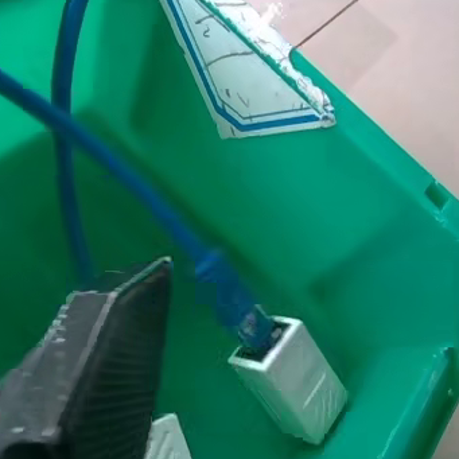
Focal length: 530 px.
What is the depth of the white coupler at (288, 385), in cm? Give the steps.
True span ≈ 2.6 cm
Edge pixels: (263, 406), (324, 356)
Span in pixels = sqrt((324 - 263)^2 + (406 - 356)^2) = 79 px
Distance = focal length * true span / span in pixels = 530 * 2.6 / 79 = 17.4 cm
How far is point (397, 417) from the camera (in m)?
0.151
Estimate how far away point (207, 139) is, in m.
0.168
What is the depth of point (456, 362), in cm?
15.9
